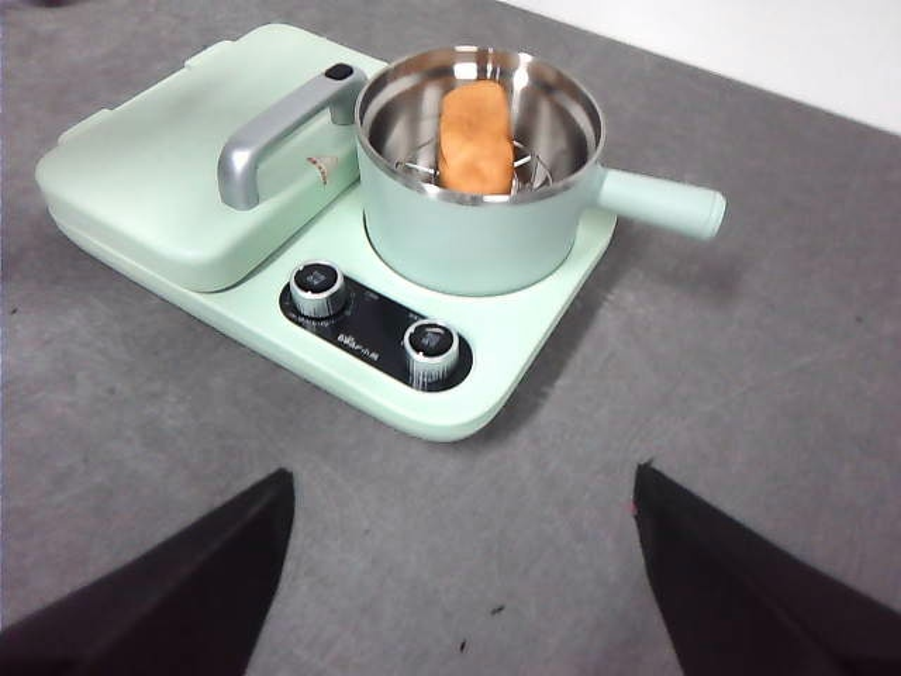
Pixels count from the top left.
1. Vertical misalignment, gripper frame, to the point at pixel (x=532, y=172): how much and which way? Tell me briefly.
Estimate: 1.7 centimeters up.
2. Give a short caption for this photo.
Mint-green cooker with open pot
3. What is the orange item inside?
The open metal-lined pot
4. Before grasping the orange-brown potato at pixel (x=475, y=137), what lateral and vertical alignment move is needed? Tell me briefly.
0.8 centimeters to the right and 4.5 centimeters up.
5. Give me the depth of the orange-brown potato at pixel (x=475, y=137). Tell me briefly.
It's roughly 39.2 centimeters from the lens.
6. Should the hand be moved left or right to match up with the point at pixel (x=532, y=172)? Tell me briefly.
Easy: right.
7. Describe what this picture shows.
A pale green countertop cooker with two knobs sits on a grey surface, with a closed lidded section on the left and an open pot holding an orange item on the right, while two dark gripper fingers show at the bottom.
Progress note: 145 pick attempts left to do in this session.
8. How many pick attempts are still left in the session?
There are 145 pick attempts left.
